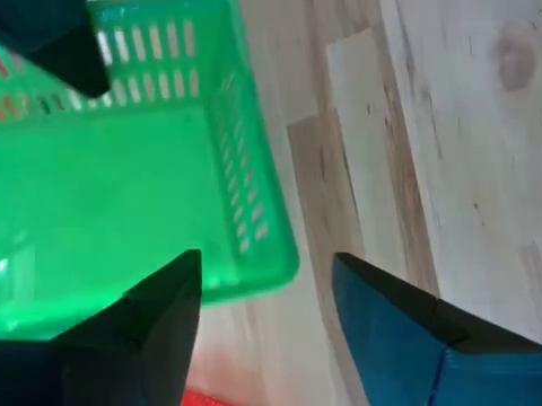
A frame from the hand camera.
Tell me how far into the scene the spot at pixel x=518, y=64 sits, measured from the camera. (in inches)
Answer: I'd say 9.0in.
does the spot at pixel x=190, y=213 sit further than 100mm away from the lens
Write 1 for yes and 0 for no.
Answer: 1
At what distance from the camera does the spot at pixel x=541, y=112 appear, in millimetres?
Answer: Somewhere near 225mm.
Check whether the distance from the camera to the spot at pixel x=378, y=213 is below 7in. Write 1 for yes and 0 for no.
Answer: 0
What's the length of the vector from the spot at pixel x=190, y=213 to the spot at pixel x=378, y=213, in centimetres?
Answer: About 13.9cm, straight-line.
